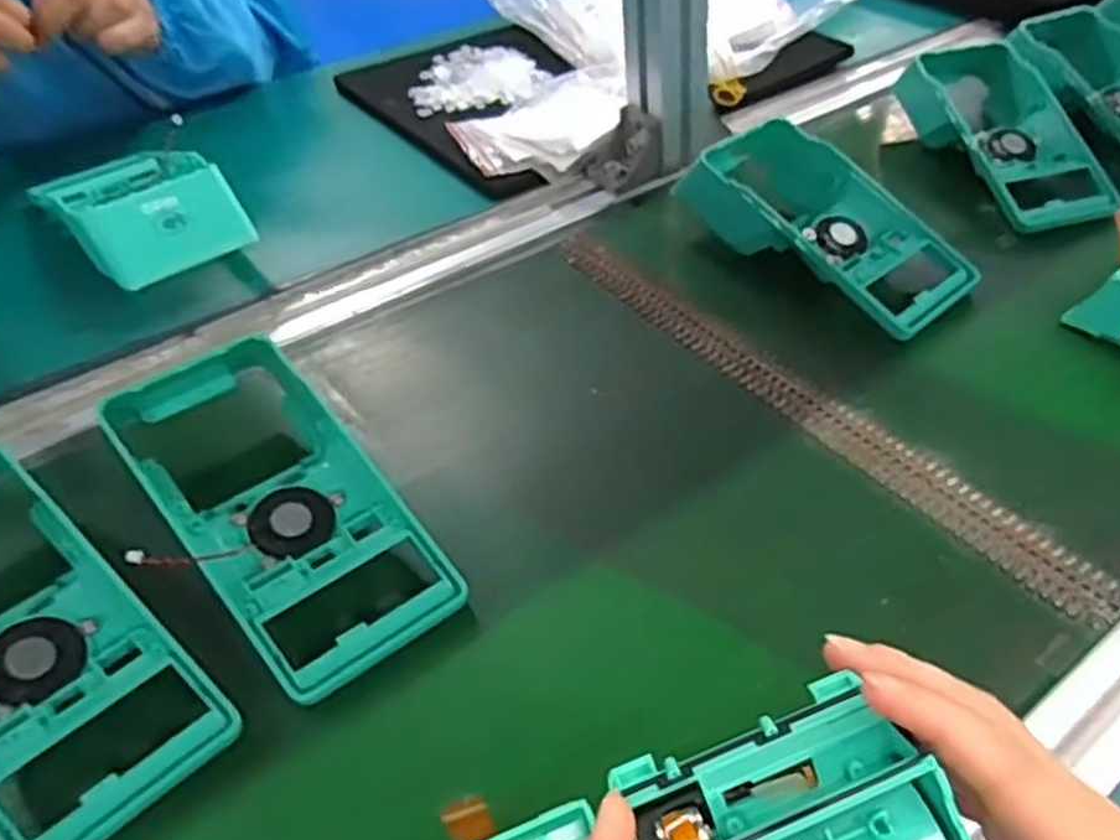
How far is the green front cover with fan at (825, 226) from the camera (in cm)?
54.0
